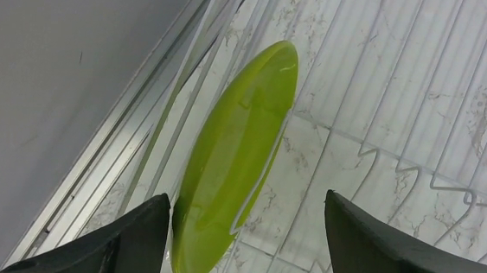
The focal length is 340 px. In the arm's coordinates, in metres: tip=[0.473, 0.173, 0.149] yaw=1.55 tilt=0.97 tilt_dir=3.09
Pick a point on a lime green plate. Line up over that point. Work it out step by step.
Lime green plate: pixel (232, 159)
Going straight down, the gripper lands at: (244, 200)
Error right in the image ≈ -0.006 m
Error up in the image ≈ 0.020 m
Image right, in the arm's axes = (cos(yaw), sin(yaw)) = (cos(1.55), sin(1.55)) = (0.021, 1.000)
Image up, in the arm's axes = (-sin(yaw), cos(yaw)) = (-1.000, 0.021)
Move = error right × image right + error up × image up = -0.006 × (0.021, 1.000) + 0.020 × (-1.000, 0.021) = (-0.020, -0.006) m
Goal = tip + move = (0.473, 0.173) + (-0.020, -0.006) = (0.453, 0.167) m
Length of the move = √((-0.020)² + (-0.006)²) = 0.021 m
Already lined up (within 0.02 m)? 0.021 ≥ 0.02, so no
